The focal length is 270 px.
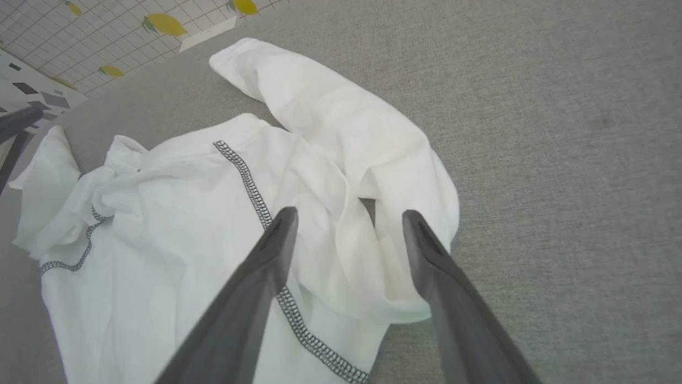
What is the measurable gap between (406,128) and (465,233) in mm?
65

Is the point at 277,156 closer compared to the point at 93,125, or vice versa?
the point at 277,156

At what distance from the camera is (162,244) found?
7.24 inches

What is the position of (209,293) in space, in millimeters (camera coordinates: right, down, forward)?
(-81, 62, 166)

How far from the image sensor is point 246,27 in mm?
311

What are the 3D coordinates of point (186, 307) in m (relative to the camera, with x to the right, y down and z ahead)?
(-0.094, 0.071, 0.165)

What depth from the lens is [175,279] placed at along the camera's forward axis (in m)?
0.178

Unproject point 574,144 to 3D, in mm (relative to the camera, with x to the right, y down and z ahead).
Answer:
(125, -26, 143)

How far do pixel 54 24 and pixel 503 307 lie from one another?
1.290 metres

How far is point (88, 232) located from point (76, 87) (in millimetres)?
1202

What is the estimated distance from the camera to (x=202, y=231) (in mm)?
184

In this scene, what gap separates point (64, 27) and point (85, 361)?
1.095 meters

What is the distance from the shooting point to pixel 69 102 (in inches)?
42.52

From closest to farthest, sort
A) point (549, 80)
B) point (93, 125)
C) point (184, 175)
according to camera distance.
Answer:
point (549, 80), point (184, 175), point (93, 125)

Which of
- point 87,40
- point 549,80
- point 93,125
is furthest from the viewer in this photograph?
point 87,40

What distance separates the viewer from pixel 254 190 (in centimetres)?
18.8

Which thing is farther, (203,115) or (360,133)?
(203,115)

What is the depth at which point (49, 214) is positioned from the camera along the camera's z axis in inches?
10.77

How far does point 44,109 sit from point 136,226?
1.504 m

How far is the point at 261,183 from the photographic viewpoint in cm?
18.9

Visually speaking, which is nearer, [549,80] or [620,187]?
[620,187]

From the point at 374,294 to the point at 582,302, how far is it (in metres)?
0.095

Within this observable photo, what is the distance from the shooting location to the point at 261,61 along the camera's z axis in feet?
0.727
